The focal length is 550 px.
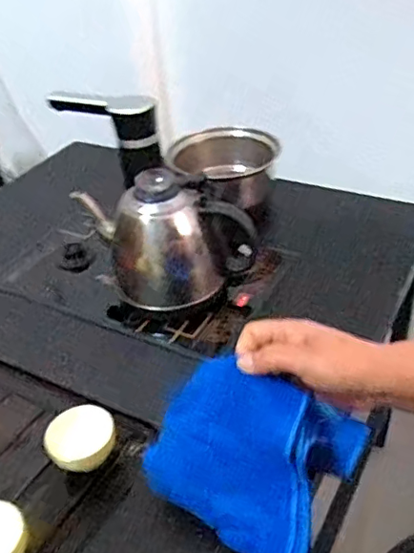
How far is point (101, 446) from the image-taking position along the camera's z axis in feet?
1.590

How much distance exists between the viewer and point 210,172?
880 millimetres

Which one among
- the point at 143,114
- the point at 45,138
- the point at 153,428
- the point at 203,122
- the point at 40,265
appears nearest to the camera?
the point at 153,428

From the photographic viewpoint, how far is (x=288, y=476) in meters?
0.431

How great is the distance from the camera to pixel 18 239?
0.854m

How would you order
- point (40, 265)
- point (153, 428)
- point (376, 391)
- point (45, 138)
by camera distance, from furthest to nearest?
point (45, 138), point (40, 265), point (153, 428), point (376, 391)

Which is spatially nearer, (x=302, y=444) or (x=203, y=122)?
(x=302, y=444)

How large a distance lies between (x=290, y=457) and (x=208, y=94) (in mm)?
829

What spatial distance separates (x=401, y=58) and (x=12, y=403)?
549 mm

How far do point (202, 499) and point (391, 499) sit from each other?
0.396 metres

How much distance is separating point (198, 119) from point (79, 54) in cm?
29.7

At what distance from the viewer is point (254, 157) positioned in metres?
0.863

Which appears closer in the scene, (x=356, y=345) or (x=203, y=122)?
(x=356, y=345)

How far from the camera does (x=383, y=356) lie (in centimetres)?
40.8

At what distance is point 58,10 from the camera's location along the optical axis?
3.888ft

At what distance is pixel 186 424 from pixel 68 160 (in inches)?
28.30

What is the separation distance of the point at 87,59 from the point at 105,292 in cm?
71.0

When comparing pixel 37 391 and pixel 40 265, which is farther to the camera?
pixel 40 265

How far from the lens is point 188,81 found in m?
1.097

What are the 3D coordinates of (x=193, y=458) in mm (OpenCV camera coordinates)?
(-11, 147, 437)

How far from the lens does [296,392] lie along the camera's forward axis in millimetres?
437

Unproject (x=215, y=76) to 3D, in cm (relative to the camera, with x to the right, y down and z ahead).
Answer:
(1.5, -36.5, 104.3)

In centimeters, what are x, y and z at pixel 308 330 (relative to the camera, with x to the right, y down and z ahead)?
(7.9, 4.3, 42.9)
